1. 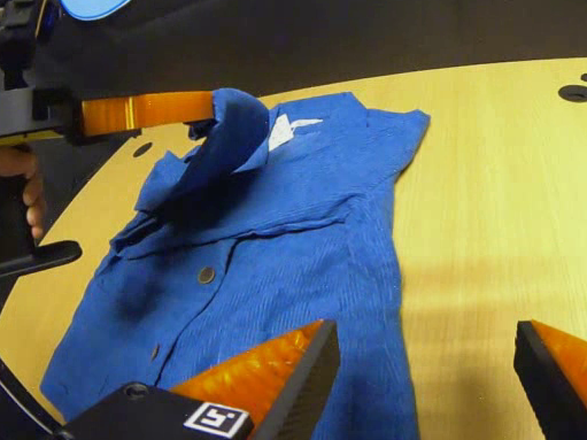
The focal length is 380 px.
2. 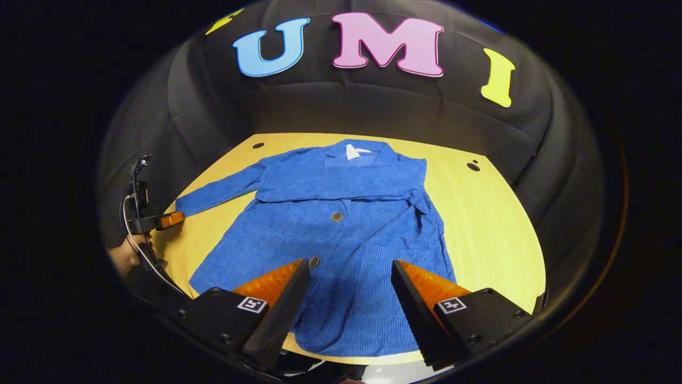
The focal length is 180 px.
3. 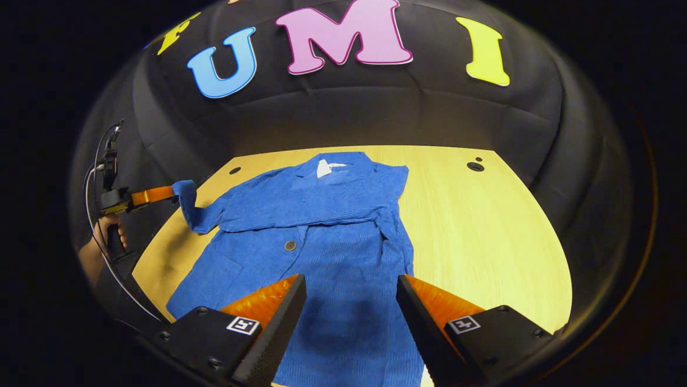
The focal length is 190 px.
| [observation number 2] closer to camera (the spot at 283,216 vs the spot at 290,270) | The spot at 290,270. |
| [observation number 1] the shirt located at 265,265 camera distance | 35.8 centimeters. |
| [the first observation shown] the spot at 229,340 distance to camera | 30.0 centimeters. |
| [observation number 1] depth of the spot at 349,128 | 48.6 centimeters. |
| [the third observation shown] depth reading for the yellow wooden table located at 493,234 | 26.3 centimeters. |
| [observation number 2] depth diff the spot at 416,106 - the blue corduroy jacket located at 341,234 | 19.6 centimeters. |
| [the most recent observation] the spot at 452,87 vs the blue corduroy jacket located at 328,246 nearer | The blue corduroy jacket located at 328,246. |
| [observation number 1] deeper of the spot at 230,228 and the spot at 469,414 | The spot at 230,228. |
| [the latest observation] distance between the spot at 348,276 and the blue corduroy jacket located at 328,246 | 7.0 centimeters. |
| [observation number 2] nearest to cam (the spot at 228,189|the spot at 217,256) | The spot at 217,256. |
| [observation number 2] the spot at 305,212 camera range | 33.8 centimeters. |
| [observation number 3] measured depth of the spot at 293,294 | 10.3 centimeters. |
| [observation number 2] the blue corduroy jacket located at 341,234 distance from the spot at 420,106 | 54.7 centimeters. |
